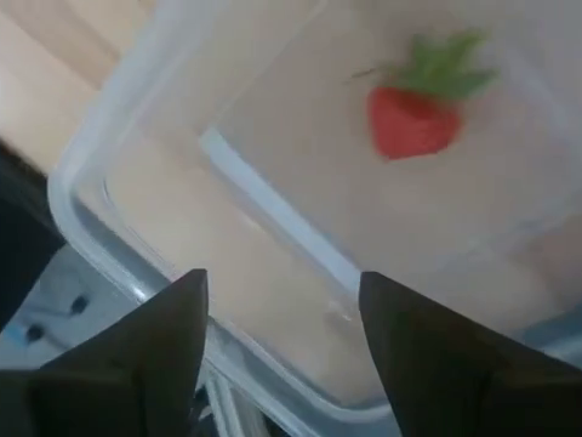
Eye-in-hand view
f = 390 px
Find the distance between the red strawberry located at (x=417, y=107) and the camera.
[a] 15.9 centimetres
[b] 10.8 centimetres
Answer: a
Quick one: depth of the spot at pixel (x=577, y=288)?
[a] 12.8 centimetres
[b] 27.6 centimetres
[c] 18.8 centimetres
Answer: c
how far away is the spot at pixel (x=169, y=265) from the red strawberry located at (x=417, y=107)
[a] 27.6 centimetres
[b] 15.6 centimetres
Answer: b
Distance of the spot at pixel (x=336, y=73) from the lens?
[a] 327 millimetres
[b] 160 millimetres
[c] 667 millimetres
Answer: b
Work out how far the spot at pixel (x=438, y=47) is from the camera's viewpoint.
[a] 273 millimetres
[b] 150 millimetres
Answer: b
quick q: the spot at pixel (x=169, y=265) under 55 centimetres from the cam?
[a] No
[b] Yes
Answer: b
